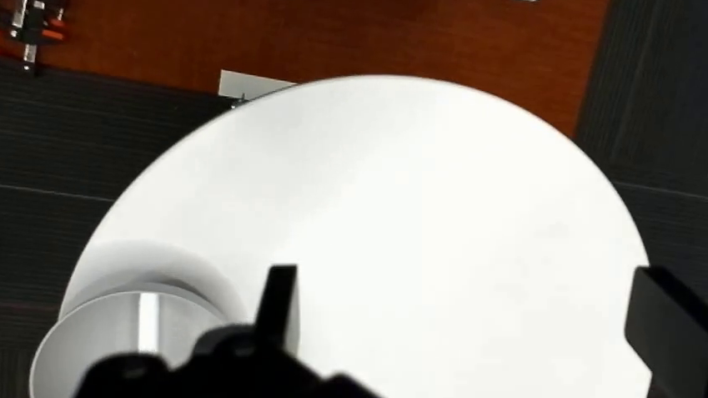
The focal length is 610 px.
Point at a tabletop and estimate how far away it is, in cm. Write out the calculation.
Pixel: (442, 209)
Opposite edges: (78, 260), (644, 247)
Size in the image = sqrt((644 - 78)^2 + (260 - 247)^2) = 566 px
Real size ≈ 54.3 cm
Distance from the camera = focal length * real size / size in the image = 610 * 54.3 / 566 = 58.5 cm
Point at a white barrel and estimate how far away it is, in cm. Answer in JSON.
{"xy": [149, 322], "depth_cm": 55.1}
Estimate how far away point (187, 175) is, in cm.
51.9
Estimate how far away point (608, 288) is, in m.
0.628
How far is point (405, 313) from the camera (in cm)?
59.8
